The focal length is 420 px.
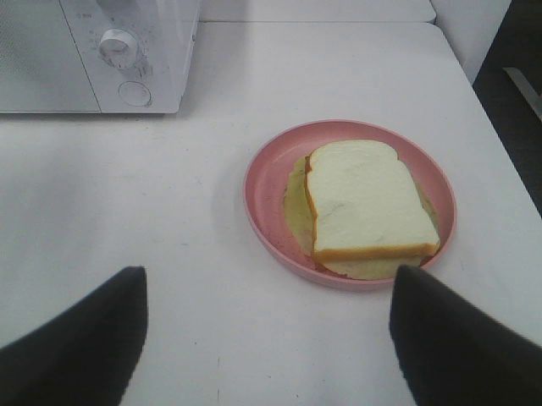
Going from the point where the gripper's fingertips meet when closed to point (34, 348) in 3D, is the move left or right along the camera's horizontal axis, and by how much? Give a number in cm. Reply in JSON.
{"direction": "left", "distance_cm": 4.2}

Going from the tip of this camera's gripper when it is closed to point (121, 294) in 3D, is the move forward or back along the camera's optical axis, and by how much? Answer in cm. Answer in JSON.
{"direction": "back", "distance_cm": 2.2}

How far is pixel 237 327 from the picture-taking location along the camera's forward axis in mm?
358

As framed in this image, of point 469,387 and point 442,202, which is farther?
point 442,202

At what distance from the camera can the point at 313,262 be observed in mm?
380

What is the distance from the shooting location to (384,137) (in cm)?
47.2

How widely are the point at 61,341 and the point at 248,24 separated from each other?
671mm

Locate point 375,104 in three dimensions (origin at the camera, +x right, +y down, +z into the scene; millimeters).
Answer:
(137, -108, 556)

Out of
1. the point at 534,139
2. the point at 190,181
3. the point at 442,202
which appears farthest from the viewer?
the point at 534,139

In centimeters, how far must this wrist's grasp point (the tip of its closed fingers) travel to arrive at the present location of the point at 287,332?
25.2

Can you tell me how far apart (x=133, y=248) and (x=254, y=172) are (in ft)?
0.46

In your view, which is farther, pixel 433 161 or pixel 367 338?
pixel 433 161

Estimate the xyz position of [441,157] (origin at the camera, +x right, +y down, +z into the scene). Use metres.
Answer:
(0.198, -0.034, 0.493)

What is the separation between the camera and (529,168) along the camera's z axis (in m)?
1.44

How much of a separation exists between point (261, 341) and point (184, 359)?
0.06 m

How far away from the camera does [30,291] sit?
1.245 ft

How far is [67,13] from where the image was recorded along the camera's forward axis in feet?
1.37

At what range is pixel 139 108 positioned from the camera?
50.8 cm

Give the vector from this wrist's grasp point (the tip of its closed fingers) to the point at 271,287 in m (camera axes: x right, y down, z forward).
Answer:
(0.000, 0.059, 0.262)

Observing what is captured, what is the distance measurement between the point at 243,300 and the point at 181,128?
0.791 feet

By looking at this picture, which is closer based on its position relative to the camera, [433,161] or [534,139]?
[433,161]

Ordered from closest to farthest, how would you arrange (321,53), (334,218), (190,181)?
(334,218) < (190,181) < (321,53)

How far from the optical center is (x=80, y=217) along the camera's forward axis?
1.416 ft

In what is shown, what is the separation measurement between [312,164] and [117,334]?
329 millimetres

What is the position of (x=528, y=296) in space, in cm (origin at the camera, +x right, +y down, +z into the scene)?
(22.9, 9.7, 38.0)

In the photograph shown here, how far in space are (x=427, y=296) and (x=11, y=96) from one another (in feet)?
1.75

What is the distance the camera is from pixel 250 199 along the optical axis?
16.56 inches
